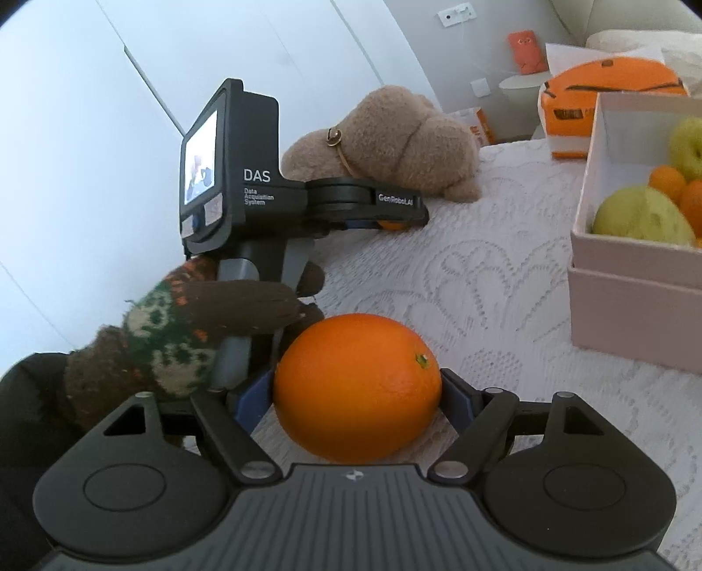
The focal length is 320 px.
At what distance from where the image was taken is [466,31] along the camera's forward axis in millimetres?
1040

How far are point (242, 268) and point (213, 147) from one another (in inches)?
2.63

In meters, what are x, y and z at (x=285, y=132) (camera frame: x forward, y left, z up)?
(0.704, 0.168, 0.393)

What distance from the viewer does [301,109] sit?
739mm

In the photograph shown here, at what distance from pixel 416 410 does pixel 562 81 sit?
0.299 m

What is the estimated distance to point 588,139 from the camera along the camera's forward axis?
0.205 m

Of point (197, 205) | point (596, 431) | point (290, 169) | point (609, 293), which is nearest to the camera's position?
point (596, 431)

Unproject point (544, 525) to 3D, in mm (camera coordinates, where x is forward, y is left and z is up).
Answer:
(37, -31, -37)

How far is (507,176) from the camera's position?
26.9cm

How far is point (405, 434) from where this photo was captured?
107 millimetres

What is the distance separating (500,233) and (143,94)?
2.102 ft

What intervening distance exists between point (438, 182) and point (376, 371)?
0.221 m

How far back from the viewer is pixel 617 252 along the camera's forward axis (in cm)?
8.9

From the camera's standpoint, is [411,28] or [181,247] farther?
[411,28]

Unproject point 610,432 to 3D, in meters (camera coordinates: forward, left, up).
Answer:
(0.057, -0.063, -0.034)

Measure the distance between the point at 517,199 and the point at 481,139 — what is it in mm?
1320

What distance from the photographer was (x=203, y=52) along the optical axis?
1.657 feet

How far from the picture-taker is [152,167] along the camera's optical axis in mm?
474

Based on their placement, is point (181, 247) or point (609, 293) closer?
point (609, 293)

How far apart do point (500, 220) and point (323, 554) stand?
24.7cm

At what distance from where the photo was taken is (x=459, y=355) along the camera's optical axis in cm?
17.0

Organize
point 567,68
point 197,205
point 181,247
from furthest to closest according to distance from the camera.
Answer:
point 181,247 > point 567,68 > point 197,205

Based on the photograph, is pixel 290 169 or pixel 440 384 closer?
pixel 440 384
